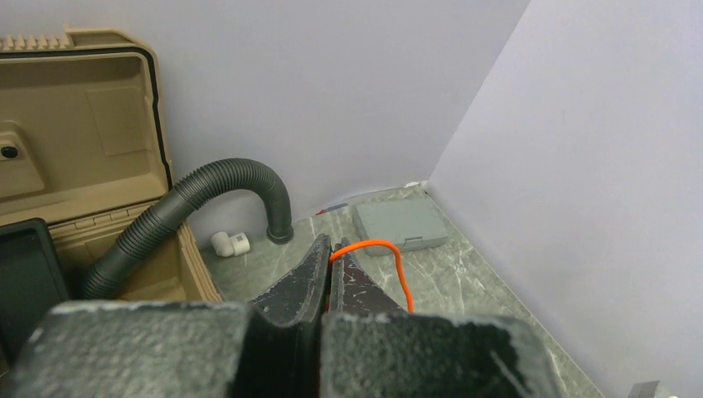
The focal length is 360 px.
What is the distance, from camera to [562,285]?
732 mm

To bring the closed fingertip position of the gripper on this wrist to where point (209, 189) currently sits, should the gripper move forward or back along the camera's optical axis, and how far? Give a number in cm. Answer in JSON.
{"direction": "forward", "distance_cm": 33.2}

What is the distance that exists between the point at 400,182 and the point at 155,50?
63.8 cm

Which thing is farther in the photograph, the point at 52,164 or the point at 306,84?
the point at 306,84

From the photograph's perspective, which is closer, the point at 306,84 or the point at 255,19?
the point at 255,19

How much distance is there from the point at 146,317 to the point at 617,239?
77.1 cm

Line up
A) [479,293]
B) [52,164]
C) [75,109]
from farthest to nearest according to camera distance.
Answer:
[479,293]
[52,164]
[75,109]

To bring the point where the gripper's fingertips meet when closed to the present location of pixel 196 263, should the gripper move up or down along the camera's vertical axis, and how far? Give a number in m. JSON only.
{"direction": "down", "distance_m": 0.064}

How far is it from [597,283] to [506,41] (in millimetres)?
498

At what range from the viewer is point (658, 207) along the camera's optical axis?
1.851 feet

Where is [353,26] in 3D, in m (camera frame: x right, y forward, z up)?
(0.004, 0.501, 0.246)

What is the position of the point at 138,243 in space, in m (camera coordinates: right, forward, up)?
(-0.273, 0.457, -0.054)

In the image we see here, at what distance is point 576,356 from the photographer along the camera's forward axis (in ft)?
2.39

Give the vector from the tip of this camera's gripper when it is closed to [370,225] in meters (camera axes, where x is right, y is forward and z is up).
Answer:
(0.047, 0.606, -0.034)

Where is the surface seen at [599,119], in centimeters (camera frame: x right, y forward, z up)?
(42.3, 60.1, 13.8)

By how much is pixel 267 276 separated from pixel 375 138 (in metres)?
0.34

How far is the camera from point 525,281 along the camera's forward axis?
0.80 m

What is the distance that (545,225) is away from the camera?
0.73 metres

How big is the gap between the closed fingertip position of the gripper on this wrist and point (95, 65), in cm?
36.4

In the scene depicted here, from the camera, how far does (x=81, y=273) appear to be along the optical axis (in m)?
0.47

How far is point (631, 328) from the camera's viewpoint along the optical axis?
64.3 cm

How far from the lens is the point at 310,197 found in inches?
30.24

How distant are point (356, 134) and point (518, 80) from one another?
0.34 meters

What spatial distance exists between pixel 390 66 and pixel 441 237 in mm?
386

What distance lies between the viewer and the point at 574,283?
710mm

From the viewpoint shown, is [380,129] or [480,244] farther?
[480,244]

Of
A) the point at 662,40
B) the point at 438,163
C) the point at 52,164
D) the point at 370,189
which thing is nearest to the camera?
the point at 52,164
